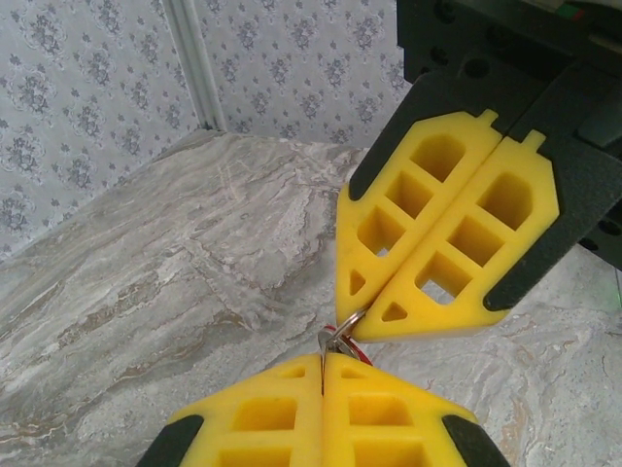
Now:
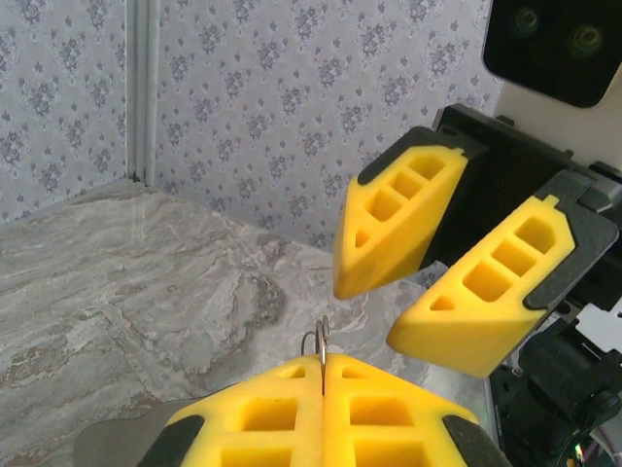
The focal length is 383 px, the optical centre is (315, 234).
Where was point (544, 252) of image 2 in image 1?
moved
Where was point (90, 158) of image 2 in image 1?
[161, 116]
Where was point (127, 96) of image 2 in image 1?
[176, 46]
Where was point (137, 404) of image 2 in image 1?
[219, 320]
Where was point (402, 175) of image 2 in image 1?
moved
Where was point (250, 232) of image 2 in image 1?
[318, 148]
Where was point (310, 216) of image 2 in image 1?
[382, 118]
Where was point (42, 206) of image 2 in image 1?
[132, 170]
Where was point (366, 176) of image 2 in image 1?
moved
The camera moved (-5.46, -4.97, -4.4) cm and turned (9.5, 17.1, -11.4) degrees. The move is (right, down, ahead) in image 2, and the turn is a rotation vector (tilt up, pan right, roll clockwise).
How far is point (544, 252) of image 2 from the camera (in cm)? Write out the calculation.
In image 1: it moved, so can't triangulate
Estimated depth ≈ 11.3 cm
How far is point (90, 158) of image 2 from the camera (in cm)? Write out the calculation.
In image 1: (161, 116)
Lens distortion: small
Corrected for the turn = (161, 116) rotated by (-9.5, -17.1, 11.4) degrees = (44, 125)
Disparity in x = 44 - 90 = -46 px
Pixels from centre = 44 - 315 = -271 px
Depth = (focal length × move right - pixels from centre × move ahead) / disparity = (383 × (-5.46) - (-271) × (-4.4)) / (-46) = (-2091.18 - 1192.4) / (-46) = -3283.58 / (-46) = 71.4 cm
